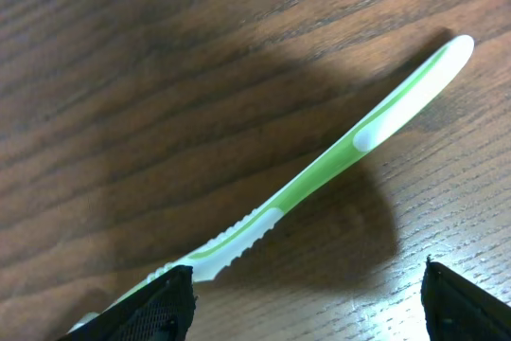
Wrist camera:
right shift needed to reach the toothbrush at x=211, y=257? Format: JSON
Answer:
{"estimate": false}
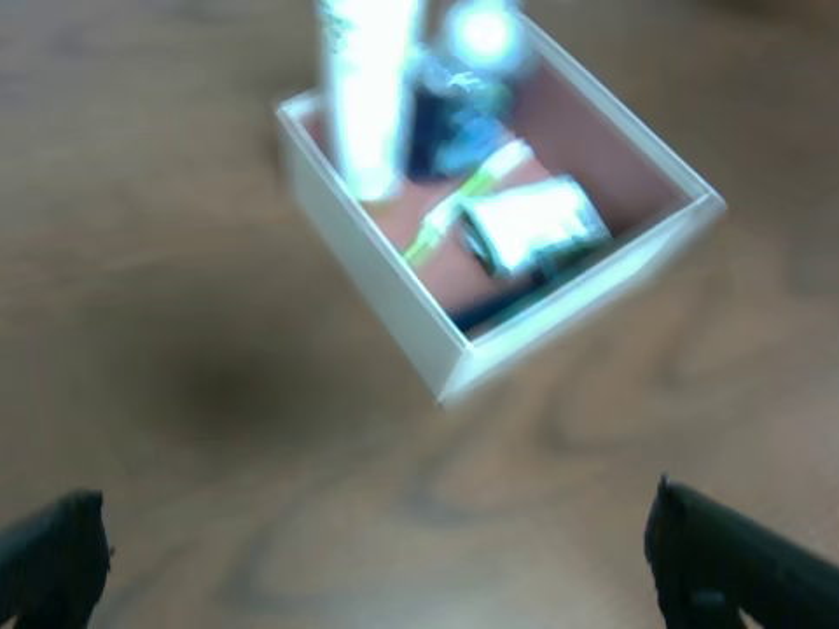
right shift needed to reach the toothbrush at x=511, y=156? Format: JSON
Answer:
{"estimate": true}
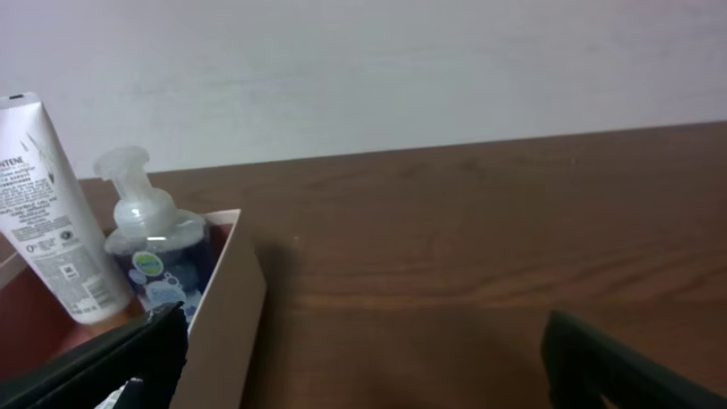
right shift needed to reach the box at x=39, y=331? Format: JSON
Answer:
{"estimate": false}
